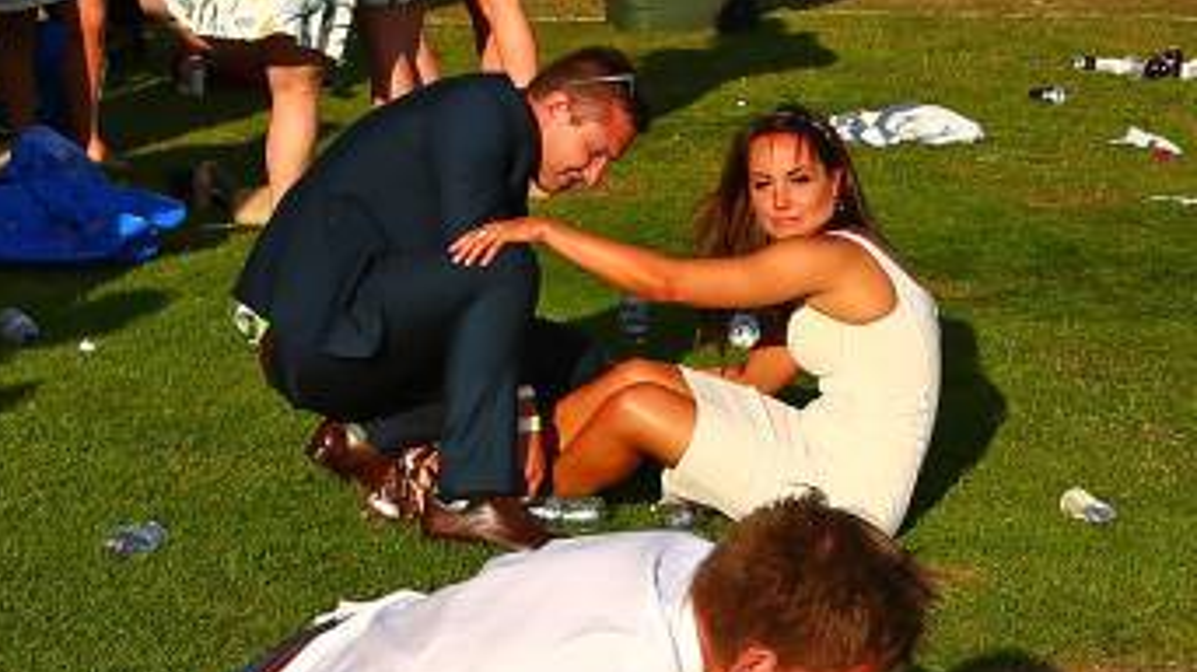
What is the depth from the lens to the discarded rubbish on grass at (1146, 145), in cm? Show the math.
Edges: (1113, 137), (1182, 155)
True size across the line of sight ≈ 31.0 cm
Size in pixels = √((1182 − 1113)² + (155 − 137)²) = 71 px
Focal length ≈ 2770 px
Distance = focal length × true size / size in pixels = 2770 × 31.0 / 71 = 1209.4 cm
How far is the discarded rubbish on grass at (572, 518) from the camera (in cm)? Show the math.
Edges: (529, 512), (606, 516)
True size across the line of sight ≈ 20.1 cm
Size in pixels = √((606 − 529)² + (516 − 512)²) = 77 px
Distance = focal length × true size / size in pixels = 2770 × 20.1 / 77 = 723.1 cm
